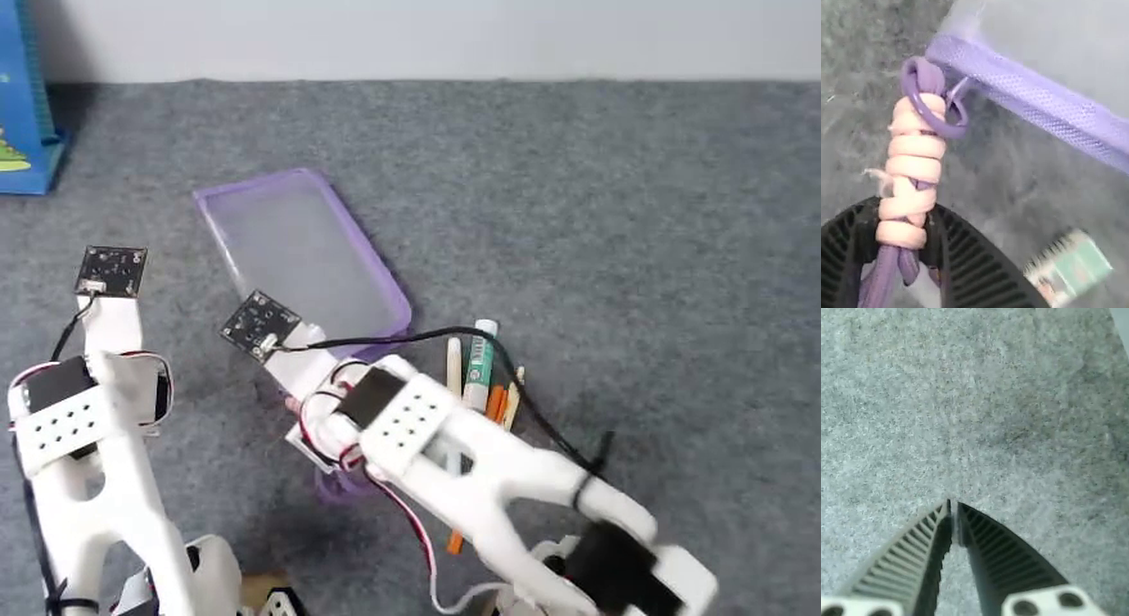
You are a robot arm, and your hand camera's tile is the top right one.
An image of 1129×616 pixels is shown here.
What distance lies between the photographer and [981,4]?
0.522 ft

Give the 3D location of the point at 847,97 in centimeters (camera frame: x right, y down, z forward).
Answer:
(-5.0, -2.2, 15.6)

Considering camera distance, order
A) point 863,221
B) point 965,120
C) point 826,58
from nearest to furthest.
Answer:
1. point 863,221
2. point 965,120
3. point 826,58

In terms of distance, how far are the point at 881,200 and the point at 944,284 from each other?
36mm

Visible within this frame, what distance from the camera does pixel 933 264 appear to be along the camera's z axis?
0.109m

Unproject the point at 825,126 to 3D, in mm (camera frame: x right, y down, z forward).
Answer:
(-59, -11, 156)

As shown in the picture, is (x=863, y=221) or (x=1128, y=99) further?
(x=1128, y=99)

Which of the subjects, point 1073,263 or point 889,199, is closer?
point 889,199

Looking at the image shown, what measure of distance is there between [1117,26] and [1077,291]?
0.104 m

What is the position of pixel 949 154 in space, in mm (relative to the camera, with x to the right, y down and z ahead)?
(-10, 0, 164)

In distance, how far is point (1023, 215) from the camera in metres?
0.172

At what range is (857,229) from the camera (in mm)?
108

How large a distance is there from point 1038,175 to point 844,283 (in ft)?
0.326

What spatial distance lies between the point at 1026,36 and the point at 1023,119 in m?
0.033

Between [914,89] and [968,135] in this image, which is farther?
[968,135]

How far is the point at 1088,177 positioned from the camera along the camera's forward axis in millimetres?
174

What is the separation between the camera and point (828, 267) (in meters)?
0.093

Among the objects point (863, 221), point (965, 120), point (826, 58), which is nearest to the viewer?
point (863, 221)

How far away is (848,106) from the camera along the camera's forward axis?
6.15 inches

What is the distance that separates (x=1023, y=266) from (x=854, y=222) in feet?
0.283

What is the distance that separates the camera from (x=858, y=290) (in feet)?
0.332

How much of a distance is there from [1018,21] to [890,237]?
0.327 ft

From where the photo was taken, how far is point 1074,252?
16.1cm
